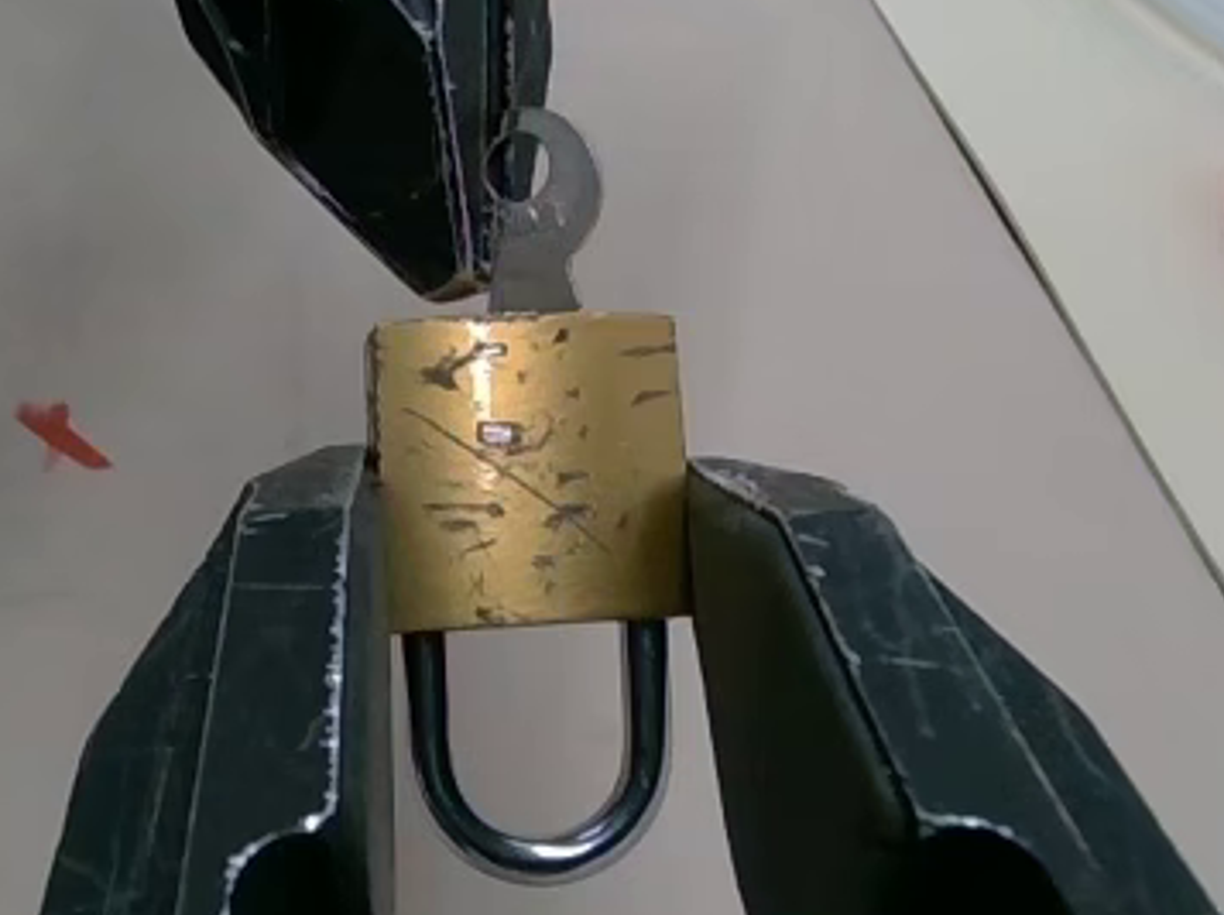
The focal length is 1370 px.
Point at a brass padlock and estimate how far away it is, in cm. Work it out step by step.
Position in the image: (529, 433)
Endpoints: (520, 318), (537, 622)
Size in pixels = sqrt((537 - 520)**2 + (622 - 318)**2) = 304 px
Actual size ~ 2.2 cm
Distance = focal length * actual size / size in pixels = 1370 * 2.2 / 304 = 9.9 cm
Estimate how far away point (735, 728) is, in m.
0.091
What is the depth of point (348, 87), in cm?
10.2
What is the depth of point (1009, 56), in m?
0.344
